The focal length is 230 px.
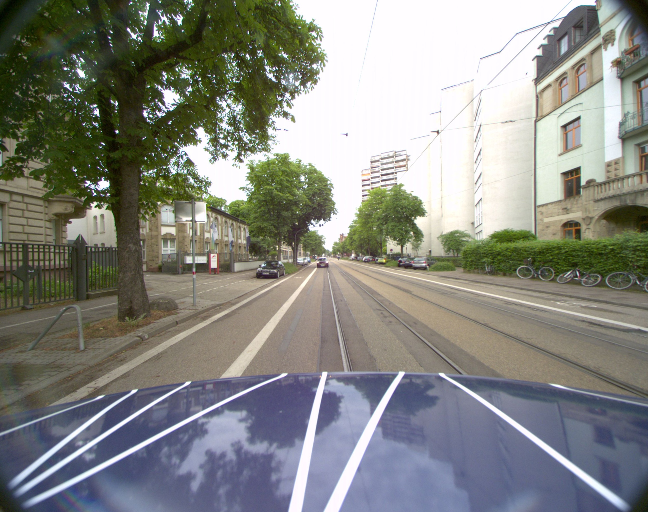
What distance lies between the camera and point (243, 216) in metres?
50.9

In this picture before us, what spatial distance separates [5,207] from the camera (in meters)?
10.3

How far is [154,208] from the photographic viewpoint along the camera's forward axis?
5.95m

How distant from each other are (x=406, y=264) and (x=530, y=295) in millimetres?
17568

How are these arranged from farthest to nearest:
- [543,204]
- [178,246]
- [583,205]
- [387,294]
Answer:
[178,246] → [543,204] → [583,205] → [387,294]

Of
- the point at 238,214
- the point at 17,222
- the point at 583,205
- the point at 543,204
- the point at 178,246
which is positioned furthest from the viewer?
the point at 238,214

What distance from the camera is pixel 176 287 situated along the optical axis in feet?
41.3

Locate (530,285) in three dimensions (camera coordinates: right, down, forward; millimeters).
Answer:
(10536, 1384, 11677)

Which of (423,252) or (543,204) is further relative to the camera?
(423,252)

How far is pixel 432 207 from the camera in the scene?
3882 cm

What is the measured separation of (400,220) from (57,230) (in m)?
32.8

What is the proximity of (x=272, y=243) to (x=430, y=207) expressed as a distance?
3756cm

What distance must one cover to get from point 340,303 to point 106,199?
264 inches

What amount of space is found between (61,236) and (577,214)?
32.8 meters

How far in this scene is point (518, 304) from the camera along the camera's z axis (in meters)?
7.81

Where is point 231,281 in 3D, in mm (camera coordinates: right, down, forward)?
(-6601, 1596, 16076)

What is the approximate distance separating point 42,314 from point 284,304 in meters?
7.06

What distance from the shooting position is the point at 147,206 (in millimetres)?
5655

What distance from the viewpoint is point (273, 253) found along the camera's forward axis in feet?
136

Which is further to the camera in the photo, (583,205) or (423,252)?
(423,252)

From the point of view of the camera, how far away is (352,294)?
9.96 m

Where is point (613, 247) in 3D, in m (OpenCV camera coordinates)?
(11.27, -0.43, 8.91)

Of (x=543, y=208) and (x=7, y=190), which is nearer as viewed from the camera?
(x=7, y=190)
